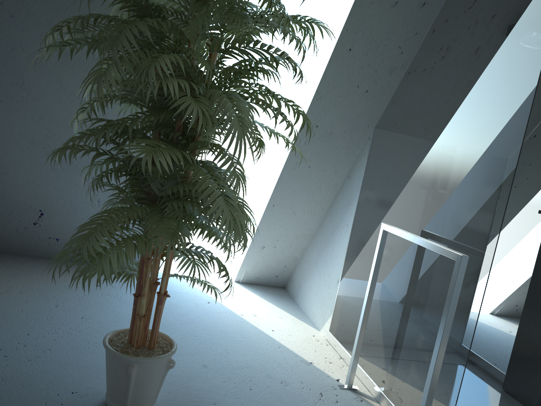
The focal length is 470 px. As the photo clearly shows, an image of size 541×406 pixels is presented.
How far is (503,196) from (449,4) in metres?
1.10

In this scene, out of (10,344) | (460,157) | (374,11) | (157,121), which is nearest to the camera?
(157,121)

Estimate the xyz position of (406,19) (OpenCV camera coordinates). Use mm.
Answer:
(694, -937, 2391)

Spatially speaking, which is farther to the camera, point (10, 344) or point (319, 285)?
point (319, 285)

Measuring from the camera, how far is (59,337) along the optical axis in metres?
2.30

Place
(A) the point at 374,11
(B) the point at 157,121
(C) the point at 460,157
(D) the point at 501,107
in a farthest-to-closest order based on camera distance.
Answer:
1. (A) the point at 374,11
2. (C) the point at 460,157
3. (D) the point at 501,107
4. (B) the point at 157,121

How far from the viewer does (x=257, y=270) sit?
12.4 feet

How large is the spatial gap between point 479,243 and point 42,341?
200 centimetres

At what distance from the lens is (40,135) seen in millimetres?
2720

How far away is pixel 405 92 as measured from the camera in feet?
8.39

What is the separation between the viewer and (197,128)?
4.99ft

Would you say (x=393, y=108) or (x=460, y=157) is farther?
(x=393, y=108)

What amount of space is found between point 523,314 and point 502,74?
5.08ft

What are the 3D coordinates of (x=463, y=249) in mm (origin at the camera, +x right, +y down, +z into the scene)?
(780, 189, 1898)

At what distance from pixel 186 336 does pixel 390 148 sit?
1.55 meters

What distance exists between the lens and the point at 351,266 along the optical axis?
2.83 meters

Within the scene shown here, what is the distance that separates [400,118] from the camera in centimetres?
257

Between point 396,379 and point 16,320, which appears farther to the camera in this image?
point 16,320

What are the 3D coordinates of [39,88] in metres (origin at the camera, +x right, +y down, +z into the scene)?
(-1.24, -0.62, 2.51)

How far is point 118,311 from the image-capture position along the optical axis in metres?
2.77

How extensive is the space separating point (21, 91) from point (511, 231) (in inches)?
119

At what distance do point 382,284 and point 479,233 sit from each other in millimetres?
740

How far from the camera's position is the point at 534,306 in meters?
2.66
